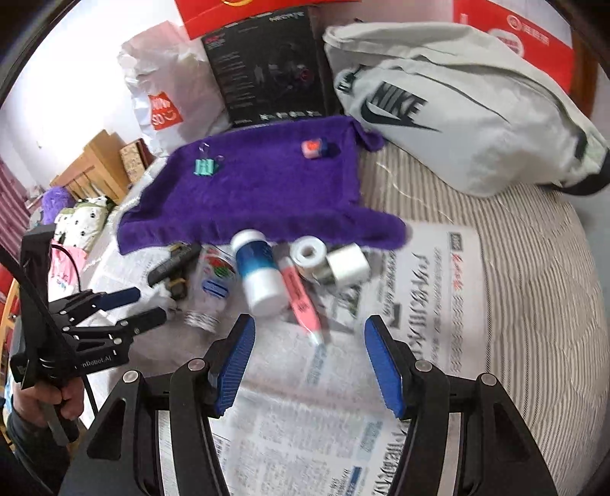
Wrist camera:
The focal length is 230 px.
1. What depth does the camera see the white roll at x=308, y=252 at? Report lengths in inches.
It's about 7.9 inches away.
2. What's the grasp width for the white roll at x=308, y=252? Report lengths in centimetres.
Probably around 2.9 centimetres.
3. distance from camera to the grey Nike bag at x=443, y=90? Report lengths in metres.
I'd estimate 0.174 metres.
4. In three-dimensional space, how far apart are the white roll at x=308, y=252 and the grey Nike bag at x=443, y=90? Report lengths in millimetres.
About 233 millimetres, straight-line.
